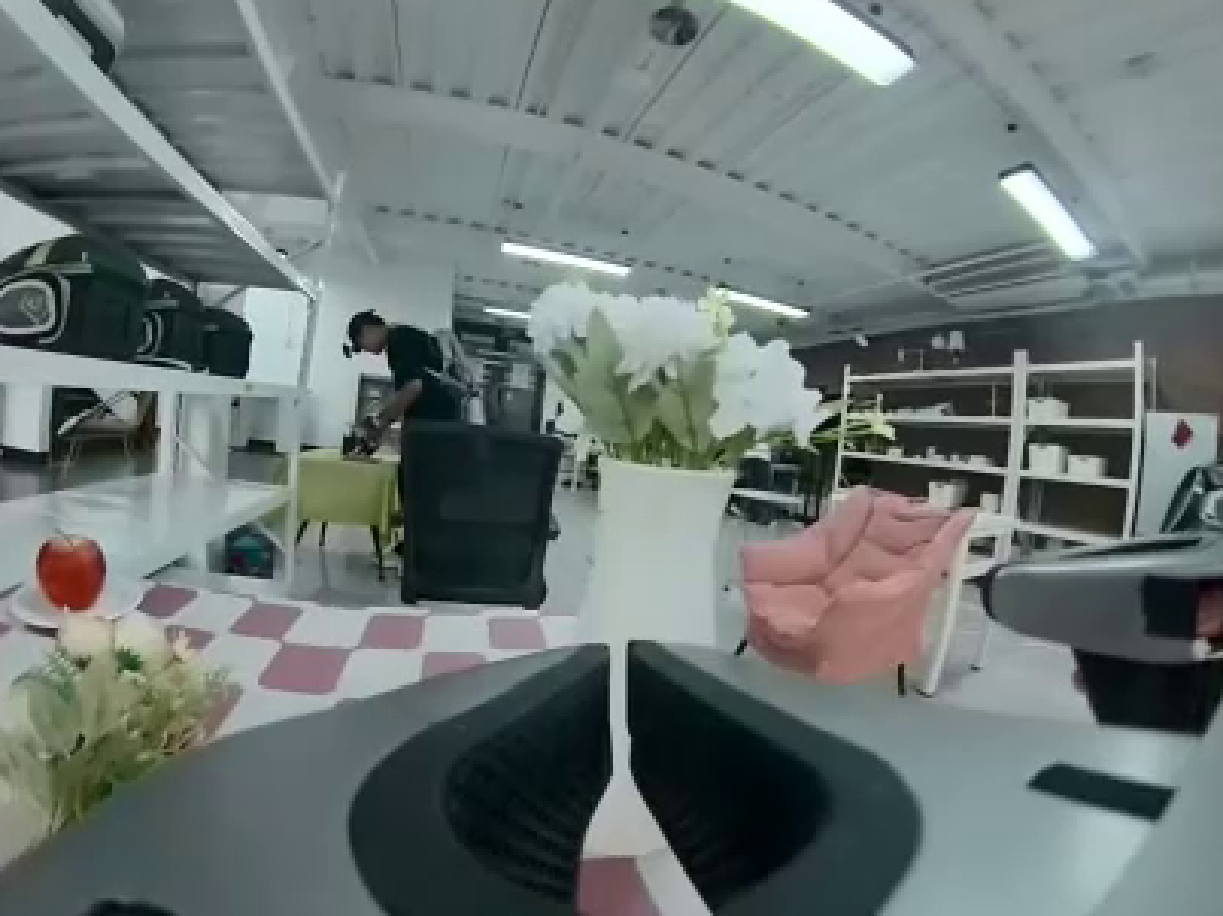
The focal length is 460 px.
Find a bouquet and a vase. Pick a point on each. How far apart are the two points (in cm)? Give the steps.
Bouquet: pixel (672, 386), depth ≈ 21.3 cm
Vase: pixel (660, 520), depth ≈ 23.1 cm
Difference across the image ≈ 6.7 cm
Depth difference = 23.1 - 21.3 = 1.8 cm
Distance = √(difference across the image² + depth difference²) = √(6.7² + 1.8²) = 6.9 cm
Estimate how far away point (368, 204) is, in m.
3.74
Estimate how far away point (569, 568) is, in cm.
303.5
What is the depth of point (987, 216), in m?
2.67
